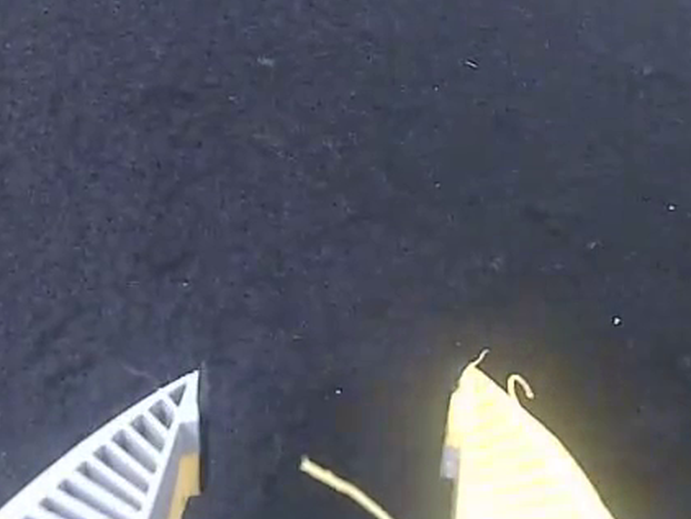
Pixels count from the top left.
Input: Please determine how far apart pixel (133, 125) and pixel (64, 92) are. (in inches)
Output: 0.9 inches.
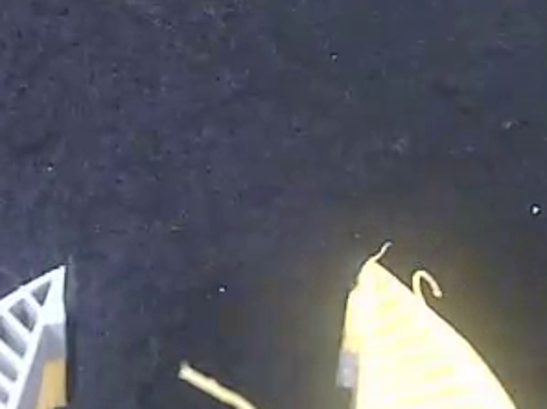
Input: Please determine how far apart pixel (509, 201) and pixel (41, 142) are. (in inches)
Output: 4.6 inches.
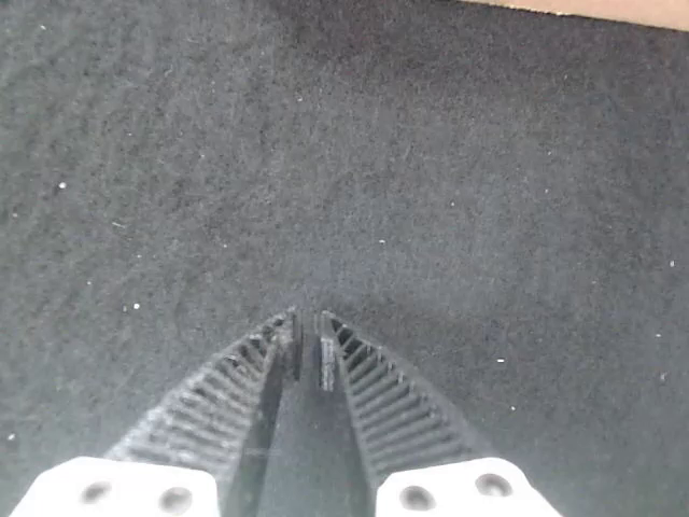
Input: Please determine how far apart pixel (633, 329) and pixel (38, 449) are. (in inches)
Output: 7.5 inches.
